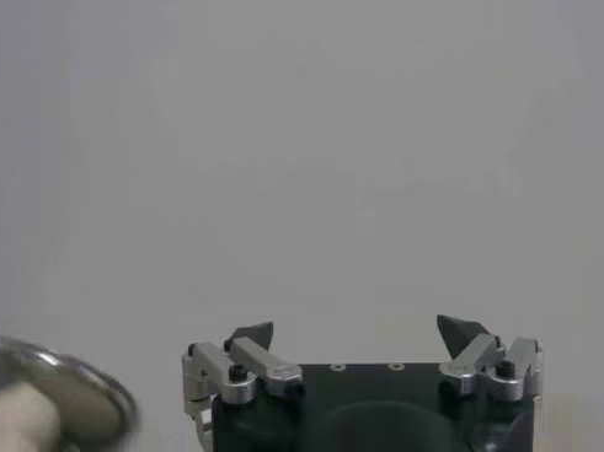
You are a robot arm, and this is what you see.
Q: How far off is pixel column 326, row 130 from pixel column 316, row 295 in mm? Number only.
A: 208
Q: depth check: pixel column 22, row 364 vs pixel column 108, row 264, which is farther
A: pixel column 108, row 264
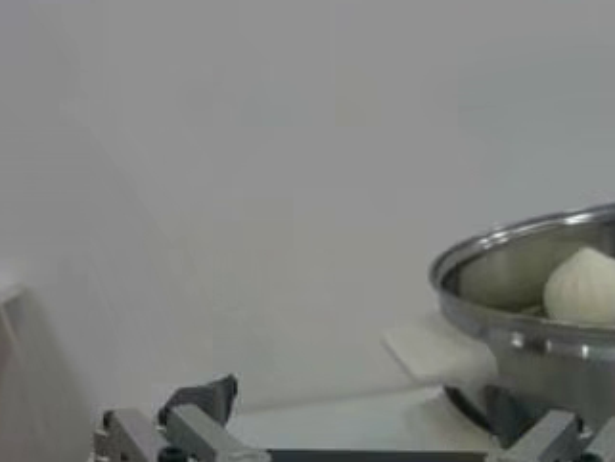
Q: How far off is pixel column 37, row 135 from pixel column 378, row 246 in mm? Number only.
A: 402
